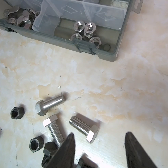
the black nuts at column 17, row 113 lateral position vs fingertips:
Left: 166 millimeters
axial distance tip to the black nuts at column 17, row 113:
113 millimeters
